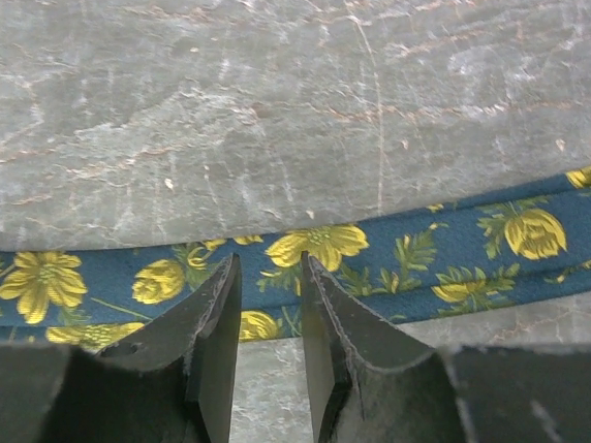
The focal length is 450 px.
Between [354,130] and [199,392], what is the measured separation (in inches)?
6.92

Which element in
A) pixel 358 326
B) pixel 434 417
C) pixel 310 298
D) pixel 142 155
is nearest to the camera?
pixel 434 417

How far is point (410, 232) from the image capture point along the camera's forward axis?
20.3 centimetres

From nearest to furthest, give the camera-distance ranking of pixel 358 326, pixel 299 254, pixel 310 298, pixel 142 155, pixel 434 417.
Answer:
pixel 434 417 → pixel 358 326 → pixel 310 298 → pixel 299 254 → pixel 142 155

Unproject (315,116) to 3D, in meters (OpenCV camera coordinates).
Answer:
(0.010, -0.053, 0.225)

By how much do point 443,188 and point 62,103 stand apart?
0.203 metres

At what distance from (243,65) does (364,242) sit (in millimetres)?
112

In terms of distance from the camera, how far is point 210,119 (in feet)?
0.748

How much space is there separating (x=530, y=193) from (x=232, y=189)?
139 millimetres

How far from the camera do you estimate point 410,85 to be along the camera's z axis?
0.226 meters

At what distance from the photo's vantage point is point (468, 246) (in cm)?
20.0

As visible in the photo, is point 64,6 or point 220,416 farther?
point 64,6

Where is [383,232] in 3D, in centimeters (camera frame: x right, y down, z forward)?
(4.0, 0.5, 20.4)

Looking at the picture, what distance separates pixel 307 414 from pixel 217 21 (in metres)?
0.204

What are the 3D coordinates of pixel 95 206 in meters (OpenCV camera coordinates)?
(-0.102, -0.008, 0.223)

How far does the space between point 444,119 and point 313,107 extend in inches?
2.55

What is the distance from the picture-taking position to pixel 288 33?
23.5 cm

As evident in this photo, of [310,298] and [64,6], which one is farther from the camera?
[64,6]

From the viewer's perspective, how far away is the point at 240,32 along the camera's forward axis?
0.236 meters

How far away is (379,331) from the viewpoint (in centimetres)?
8.6

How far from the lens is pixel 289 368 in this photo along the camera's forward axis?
0.670ft

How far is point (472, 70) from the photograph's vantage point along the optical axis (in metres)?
0.226

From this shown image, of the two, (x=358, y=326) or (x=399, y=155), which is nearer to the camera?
(x=358, y=326)
